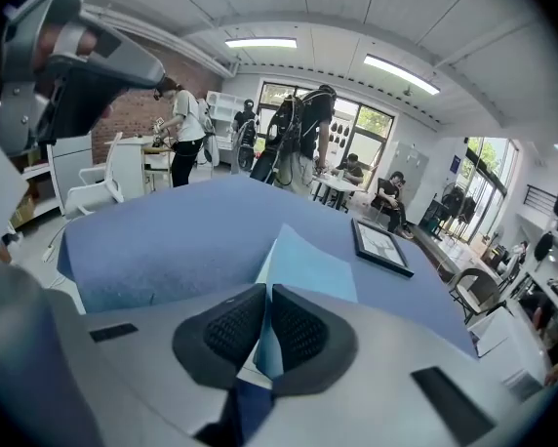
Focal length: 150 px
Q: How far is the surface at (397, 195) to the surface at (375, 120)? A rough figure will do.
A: 7 ft
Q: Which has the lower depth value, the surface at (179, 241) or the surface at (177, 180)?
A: the surface at (179, 241)
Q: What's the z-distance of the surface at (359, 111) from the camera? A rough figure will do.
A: 10 ft
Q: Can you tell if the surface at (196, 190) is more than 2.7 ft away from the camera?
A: no
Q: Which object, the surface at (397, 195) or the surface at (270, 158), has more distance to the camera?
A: the surface at (397, 195)
